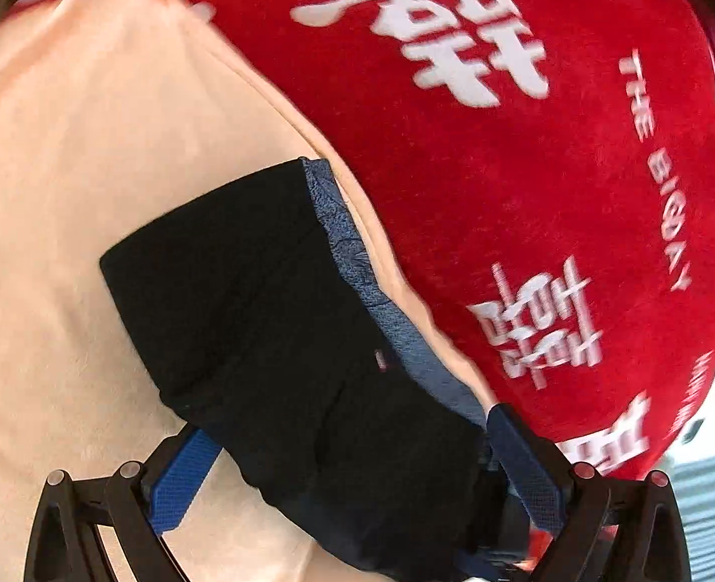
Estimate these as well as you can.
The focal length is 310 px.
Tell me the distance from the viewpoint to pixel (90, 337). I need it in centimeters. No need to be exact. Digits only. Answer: 8
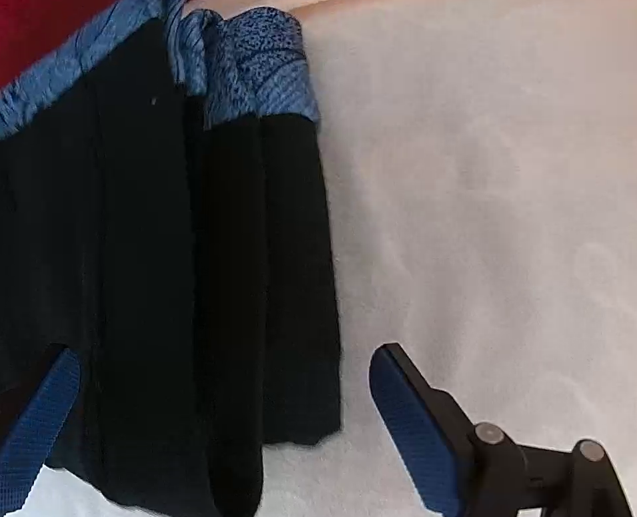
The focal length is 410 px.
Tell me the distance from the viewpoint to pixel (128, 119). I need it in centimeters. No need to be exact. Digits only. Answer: 12
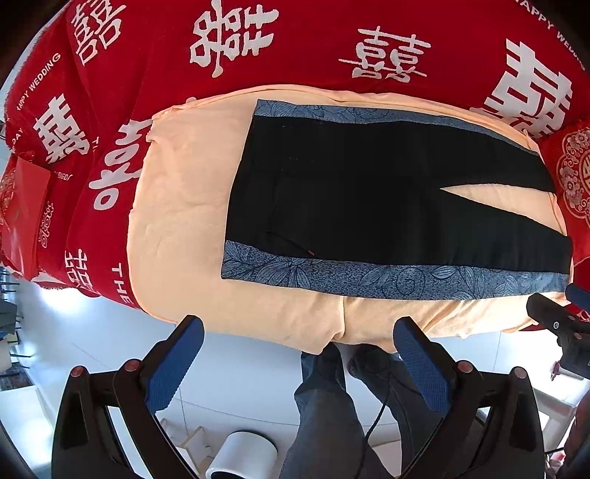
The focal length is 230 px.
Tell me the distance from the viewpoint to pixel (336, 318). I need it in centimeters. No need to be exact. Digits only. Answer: 38
